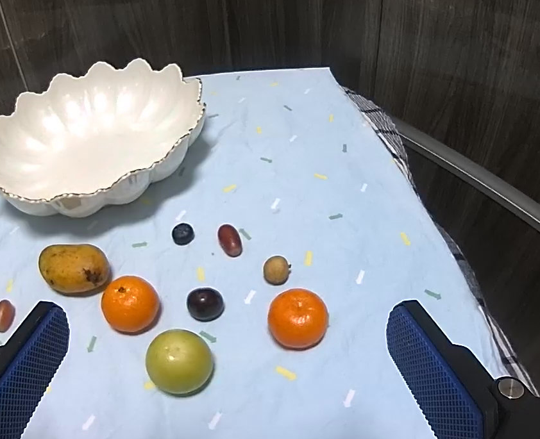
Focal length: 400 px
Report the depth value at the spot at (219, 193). 41.5 centimetres
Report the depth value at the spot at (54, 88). 47.5 centimetres
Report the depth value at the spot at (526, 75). 37.8 centimetres
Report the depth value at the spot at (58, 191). 40.7 centimetres
